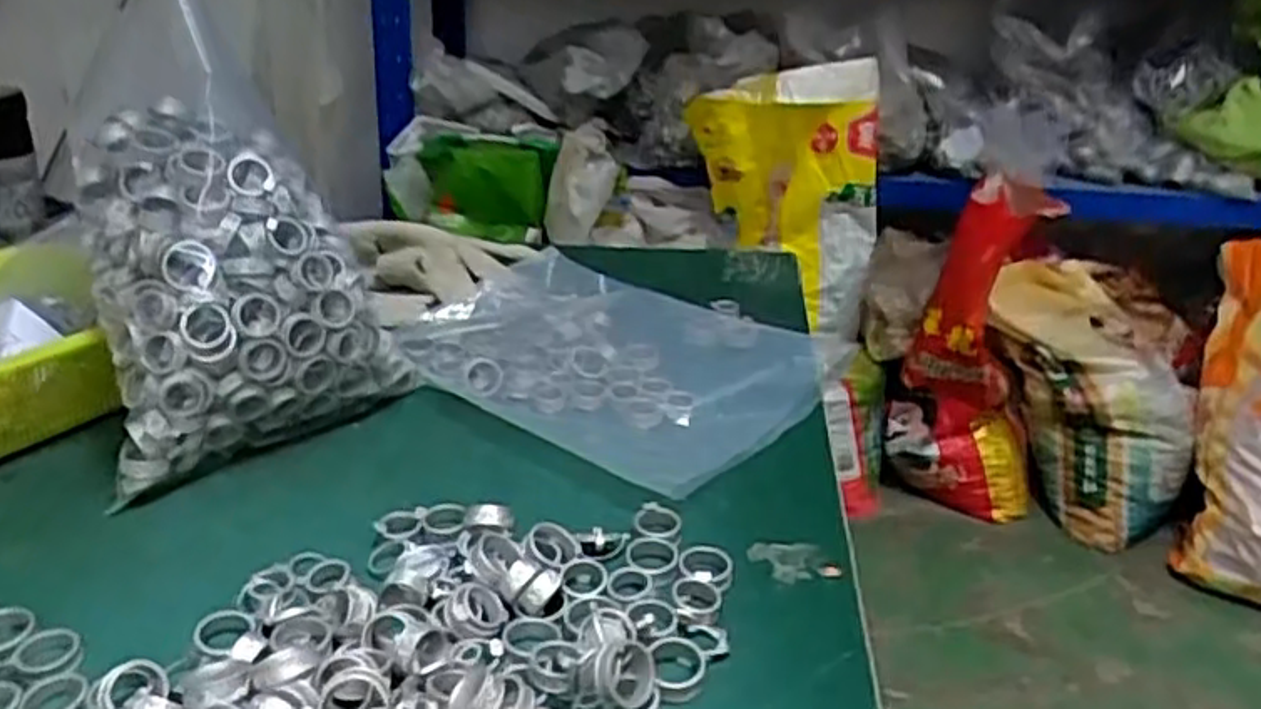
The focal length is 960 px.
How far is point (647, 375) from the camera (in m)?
0.68
